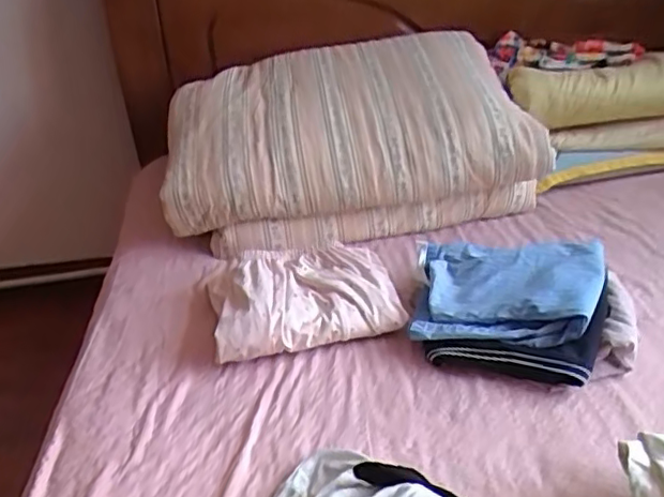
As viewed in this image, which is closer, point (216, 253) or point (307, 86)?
point (216, 253)

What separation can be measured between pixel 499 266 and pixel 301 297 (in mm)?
290

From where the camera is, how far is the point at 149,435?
78.0 cm

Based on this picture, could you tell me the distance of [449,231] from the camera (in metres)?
1.213

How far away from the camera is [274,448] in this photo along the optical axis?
752 mm

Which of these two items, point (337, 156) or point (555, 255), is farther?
point (337, 156)

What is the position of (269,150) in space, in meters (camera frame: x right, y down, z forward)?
(-0.114, -0.178, 1.143)

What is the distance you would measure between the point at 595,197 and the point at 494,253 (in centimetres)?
45.0

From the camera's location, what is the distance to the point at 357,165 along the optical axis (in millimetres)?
1178

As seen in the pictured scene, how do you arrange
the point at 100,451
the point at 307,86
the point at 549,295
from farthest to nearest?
1. the point at 307,86
2. the point at 549,295
3. the point at 100,451

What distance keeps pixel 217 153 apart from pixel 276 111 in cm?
15.0

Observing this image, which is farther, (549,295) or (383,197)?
(383,197)

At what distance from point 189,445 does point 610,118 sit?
3.375 feet

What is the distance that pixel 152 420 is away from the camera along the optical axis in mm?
796

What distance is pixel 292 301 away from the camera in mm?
912

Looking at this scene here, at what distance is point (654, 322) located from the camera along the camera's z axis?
95.0cm

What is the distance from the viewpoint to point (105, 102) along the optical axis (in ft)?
5.261

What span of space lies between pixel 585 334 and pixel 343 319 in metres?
0.321

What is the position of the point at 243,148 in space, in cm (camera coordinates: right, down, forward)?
(-16.3, -18.4, 115.9)

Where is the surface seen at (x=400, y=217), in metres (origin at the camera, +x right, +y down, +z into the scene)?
(0.124, -0.056, 1.151)

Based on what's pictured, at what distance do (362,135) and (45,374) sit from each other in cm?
108.2

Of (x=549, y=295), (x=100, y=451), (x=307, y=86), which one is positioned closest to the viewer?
(x=100, y=451)

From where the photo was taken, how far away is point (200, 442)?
0.769 meters
